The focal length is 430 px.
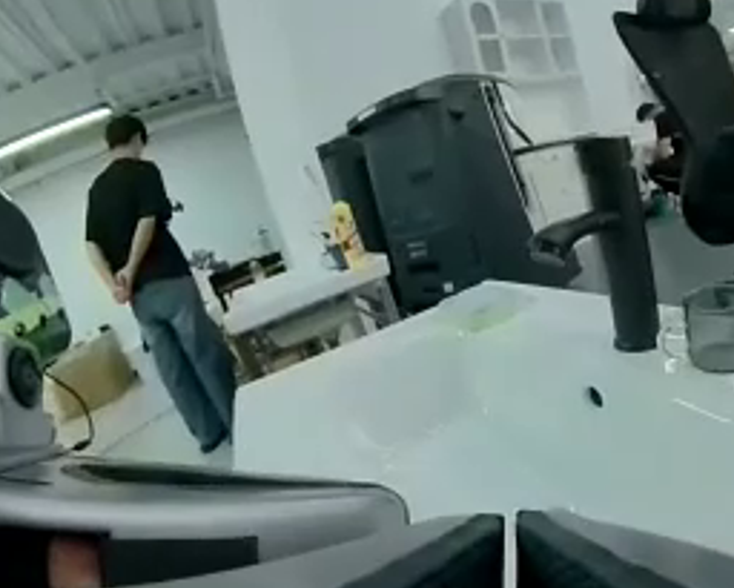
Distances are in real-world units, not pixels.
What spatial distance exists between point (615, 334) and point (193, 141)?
5.01 meters

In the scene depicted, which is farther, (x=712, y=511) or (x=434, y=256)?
(x=434, y=256)

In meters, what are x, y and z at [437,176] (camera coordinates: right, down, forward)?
(0.250, -0.445, 1.600)

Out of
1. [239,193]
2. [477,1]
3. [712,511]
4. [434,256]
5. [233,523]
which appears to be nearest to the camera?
[233,523]

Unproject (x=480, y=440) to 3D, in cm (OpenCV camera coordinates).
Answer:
(12.1, 16.7, 46.3)

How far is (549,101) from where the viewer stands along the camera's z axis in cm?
294.1

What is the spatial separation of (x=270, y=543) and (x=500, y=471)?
1.231 ft

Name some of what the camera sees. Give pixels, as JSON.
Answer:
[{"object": "small glass", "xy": [718, 331]}]

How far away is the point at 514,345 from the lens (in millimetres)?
427

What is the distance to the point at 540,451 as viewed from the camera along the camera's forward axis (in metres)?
0.40

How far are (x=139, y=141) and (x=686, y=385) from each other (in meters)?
2.52

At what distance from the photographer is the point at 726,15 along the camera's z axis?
3677mm

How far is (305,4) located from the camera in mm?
2479

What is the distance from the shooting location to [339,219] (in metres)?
1.30

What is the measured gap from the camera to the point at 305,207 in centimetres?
190.8

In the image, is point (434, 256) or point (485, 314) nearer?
point (485, 314)

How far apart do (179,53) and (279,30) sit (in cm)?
240.9

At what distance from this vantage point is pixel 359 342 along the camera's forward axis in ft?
2.00
